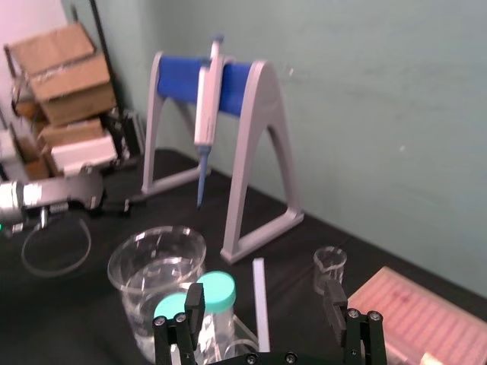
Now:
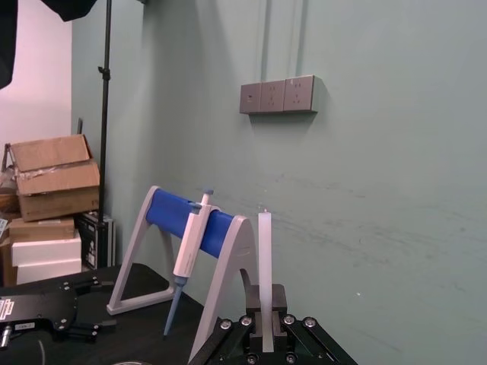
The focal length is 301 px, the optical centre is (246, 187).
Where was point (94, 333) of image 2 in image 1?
[126, 208]
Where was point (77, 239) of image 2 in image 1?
[108, 138]
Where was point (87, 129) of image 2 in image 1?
[82, 16]
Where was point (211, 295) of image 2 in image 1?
[239, 157]
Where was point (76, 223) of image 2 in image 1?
[104, 123]
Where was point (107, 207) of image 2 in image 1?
[128, 102]
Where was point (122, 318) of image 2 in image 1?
[157, 197]
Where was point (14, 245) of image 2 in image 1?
[53, 150]
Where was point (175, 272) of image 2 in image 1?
[196, 140]
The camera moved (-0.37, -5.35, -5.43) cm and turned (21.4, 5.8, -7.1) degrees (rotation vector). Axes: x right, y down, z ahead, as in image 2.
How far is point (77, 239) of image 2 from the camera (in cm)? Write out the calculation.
Same point in image 1: (108, 138)
Lens distortion: small
Corrected for the turn = (108, 138) rotated by (-21.4, -5.8, 7.1) degrees = (70, 232)
Parallax in x = 70 - 77 = -7 px, too small to triangulate
Depth by eye ≈ 161.1 cm
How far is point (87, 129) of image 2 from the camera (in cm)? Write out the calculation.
Same point in image 1: (82, 16)
Lens distortion: small
Corrected for the turn = (82, 16) rotated by (-21.4, -5.8, 7.1) degrees = (81, 120)
Parallax in y = 120 - 129 = -9 px, too small to triangulate
Depth by eye ≈ 204.2 cm
